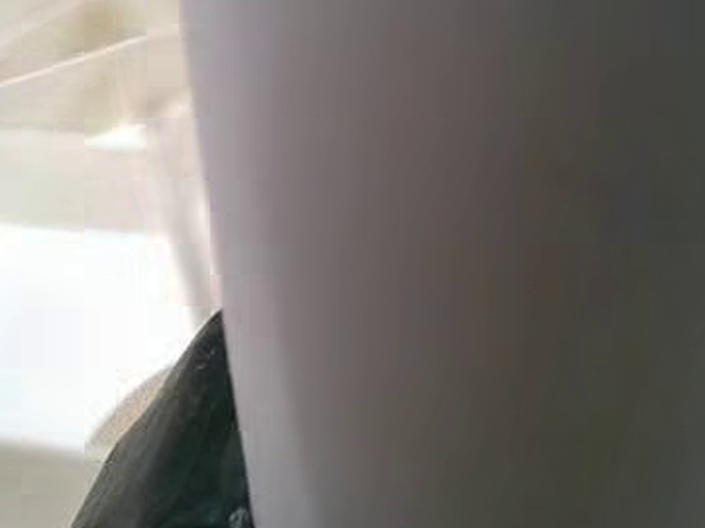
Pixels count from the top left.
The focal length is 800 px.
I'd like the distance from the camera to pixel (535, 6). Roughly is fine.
about 0.04 m

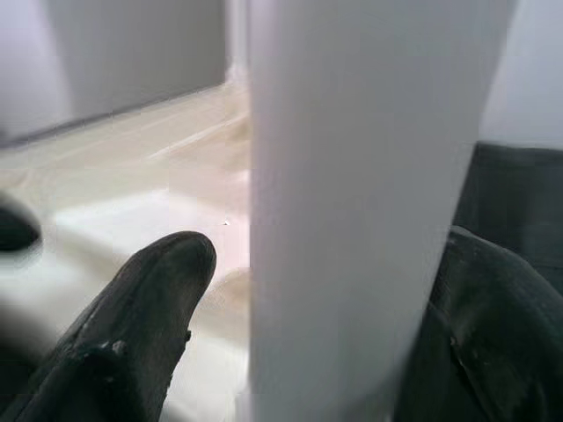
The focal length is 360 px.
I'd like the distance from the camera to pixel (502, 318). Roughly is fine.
about 0.06 m

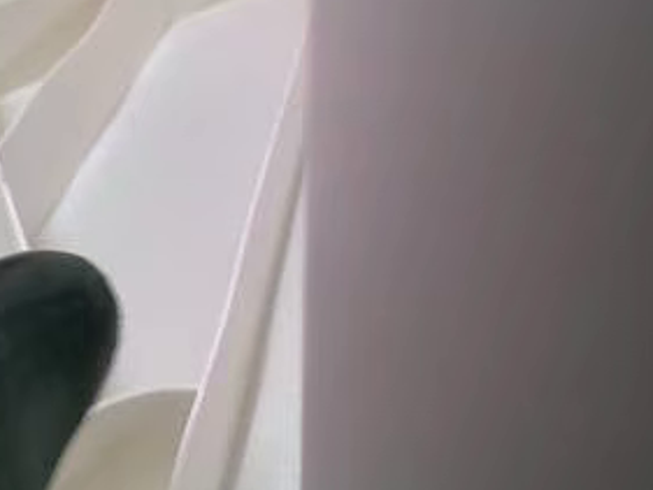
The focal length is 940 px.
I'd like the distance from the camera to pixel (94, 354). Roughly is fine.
about 0.09 m

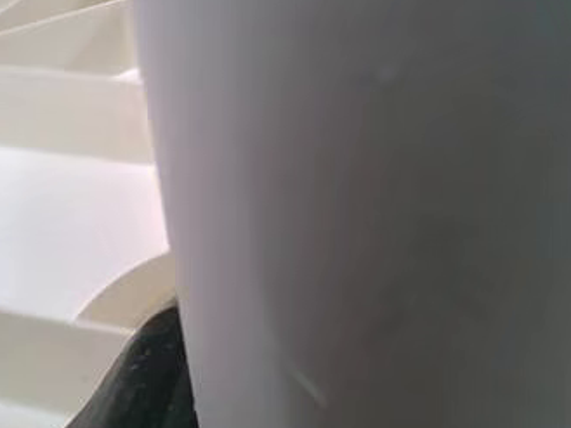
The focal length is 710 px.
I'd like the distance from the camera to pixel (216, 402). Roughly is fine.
about 0.06 m

